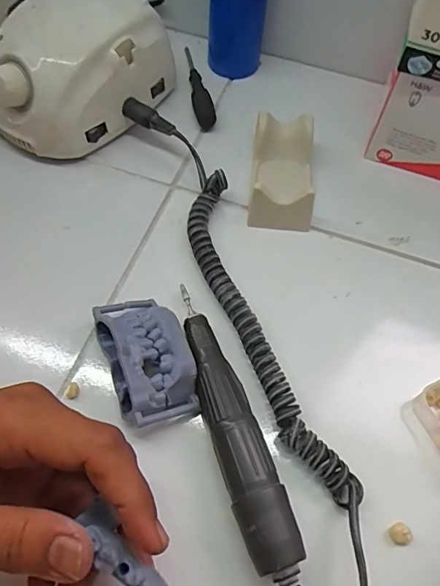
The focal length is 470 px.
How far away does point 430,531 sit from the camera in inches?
10.31

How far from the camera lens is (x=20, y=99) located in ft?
1.09

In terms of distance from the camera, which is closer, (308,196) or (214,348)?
(214,348)

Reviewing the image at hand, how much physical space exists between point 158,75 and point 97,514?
0.33m

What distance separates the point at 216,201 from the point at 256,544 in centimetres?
22.8

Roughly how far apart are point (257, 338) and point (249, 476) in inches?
3.30

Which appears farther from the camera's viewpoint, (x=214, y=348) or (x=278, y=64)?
(x=278, y=64)

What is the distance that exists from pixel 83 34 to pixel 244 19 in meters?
0.14

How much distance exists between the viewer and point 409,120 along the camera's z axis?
1.142ft

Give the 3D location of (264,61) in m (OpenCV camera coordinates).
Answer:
(0.042, -0.220, 0.439)

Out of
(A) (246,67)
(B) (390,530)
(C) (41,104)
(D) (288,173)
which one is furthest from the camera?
(A) (246,67)

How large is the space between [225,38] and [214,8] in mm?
25

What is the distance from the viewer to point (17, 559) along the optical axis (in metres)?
0.19

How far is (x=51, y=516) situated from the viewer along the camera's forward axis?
0.20 m

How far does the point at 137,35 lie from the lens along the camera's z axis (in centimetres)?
34.6

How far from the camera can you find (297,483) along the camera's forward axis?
0.27 meters

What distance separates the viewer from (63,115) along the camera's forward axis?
0.34 metres

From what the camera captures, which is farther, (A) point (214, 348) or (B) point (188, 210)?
(B) point (188, 210)

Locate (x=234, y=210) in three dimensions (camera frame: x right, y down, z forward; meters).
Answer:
(0.011, -0.063, 0.357)

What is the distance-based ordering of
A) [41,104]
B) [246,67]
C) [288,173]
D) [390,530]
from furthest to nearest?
[246,67]
[288,173]
[41,104]
[390,530]

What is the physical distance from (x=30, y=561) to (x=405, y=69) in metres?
0.35

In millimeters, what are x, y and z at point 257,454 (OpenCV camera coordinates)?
(20, 86, 252)

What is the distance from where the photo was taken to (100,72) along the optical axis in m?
0.33
